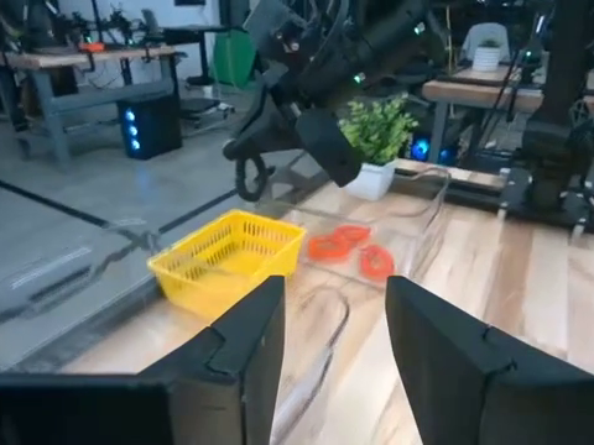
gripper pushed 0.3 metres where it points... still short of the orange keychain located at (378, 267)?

Yes.

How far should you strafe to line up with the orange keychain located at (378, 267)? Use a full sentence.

To line the gripper up with the orange keychain located at (378, 267), it needs to move 0.087 metres right.

